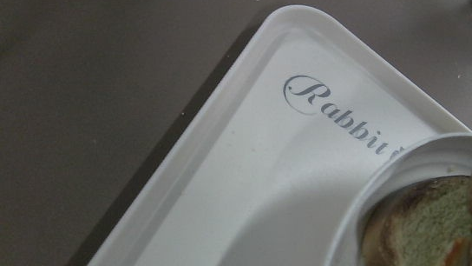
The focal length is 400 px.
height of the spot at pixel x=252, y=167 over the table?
0.000m
